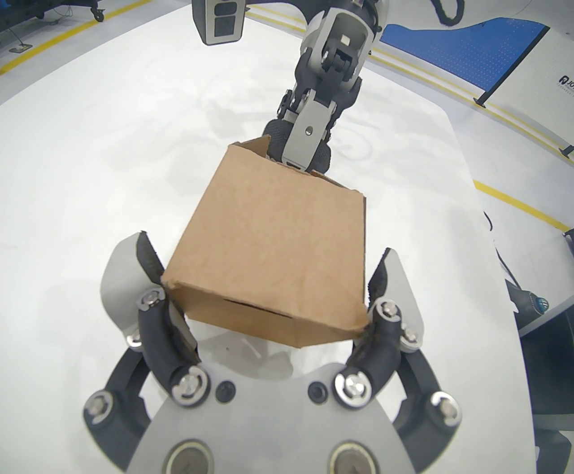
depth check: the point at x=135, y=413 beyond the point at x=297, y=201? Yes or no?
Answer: No
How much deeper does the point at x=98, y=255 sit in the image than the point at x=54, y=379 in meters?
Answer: 0.039 metres
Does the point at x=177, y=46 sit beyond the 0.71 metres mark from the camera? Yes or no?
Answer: No
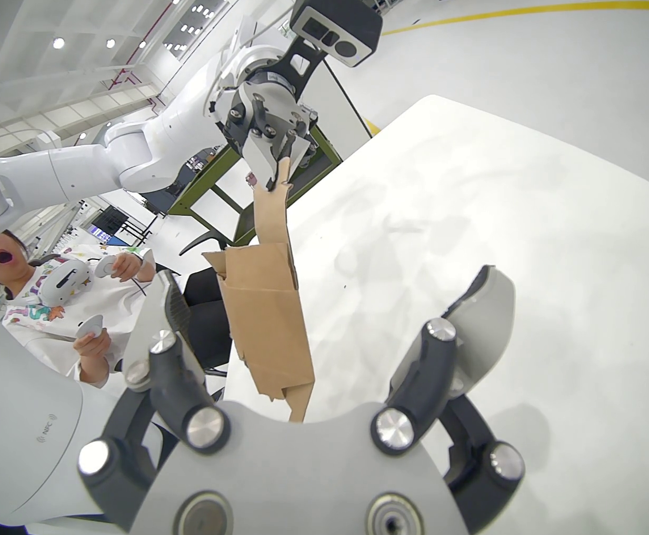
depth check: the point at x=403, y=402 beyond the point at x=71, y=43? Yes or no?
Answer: No
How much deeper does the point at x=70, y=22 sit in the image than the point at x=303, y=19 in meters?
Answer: 2.611 metres
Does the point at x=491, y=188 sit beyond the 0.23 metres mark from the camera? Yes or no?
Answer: Yes
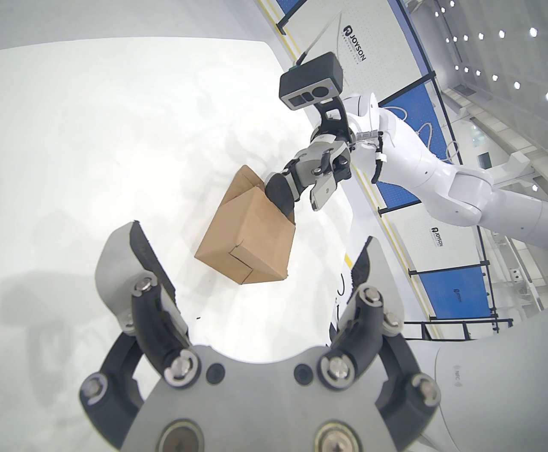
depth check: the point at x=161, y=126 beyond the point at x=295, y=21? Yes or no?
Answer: No
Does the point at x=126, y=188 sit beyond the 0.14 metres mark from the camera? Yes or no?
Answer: Yes
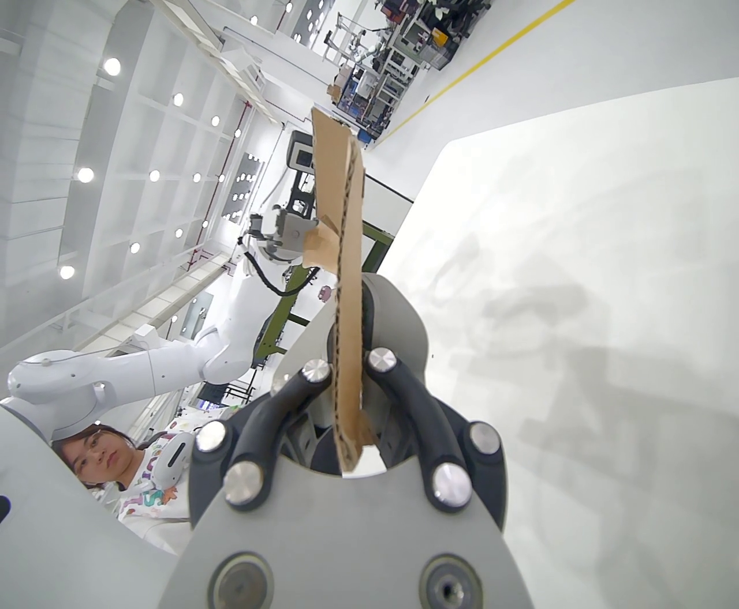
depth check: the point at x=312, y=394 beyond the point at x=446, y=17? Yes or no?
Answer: No
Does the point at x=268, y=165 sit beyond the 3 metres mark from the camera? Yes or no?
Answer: Yes
